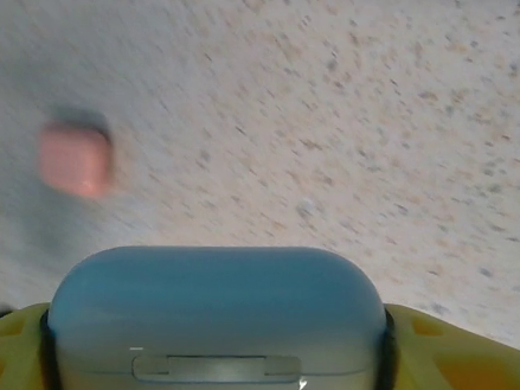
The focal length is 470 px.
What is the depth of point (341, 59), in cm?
21.1
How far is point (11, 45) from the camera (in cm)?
34.5
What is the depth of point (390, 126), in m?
0.204
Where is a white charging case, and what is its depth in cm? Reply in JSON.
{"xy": [186, 344], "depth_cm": 7.3}
